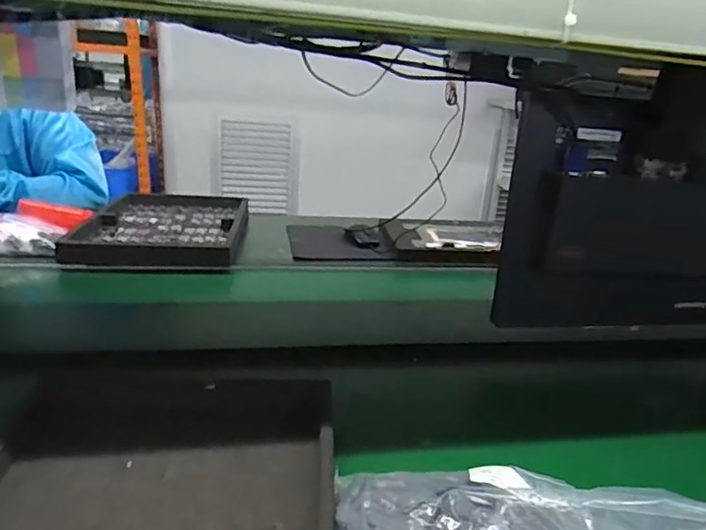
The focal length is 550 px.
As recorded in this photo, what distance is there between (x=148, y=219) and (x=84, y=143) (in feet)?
1.025

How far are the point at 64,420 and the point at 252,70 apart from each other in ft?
8.138

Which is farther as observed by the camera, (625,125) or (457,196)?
(457,196)

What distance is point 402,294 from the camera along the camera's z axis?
109.3 cm

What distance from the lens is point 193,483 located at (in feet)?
1.647

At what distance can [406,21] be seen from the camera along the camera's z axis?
32.3 cm

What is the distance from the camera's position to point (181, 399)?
1.959ft

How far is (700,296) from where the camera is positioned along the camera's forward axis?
79.4 cm

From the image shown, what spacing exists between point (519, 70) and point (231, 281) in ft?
2.054

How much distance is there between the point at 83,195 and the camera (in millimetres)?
1328

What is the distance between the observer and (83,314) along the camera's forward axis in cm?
137.7

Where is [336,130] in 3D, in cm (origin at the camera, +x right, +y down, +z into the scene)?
(-8.2, -70.8, 289.7)

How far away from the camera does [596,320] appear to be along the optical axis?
2.592ft

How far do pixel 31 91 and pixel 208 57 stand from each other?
1.937 m

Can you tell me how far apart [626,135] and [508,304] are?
267 millimetres

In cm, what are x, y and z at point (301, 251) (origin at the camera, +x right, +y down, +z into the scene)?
(-10.2, -2.8, 112.8)

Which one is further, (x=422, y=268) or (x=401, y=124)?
(x=401, y=124)

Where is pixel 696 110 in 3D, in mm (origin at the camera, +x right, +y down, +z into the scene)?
(423, -191, 650)

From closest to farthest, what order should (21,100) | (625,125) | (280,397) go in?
1. (280,397)
2. (625,125)
3. (21,100)

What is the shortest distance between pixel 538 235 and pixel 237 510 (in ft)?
1.613

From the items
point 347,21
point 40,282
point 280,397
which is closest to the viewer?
point 347,21

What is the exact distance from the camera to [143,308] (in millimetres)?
1347

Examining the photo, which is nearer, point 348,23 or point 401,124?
point 348,23
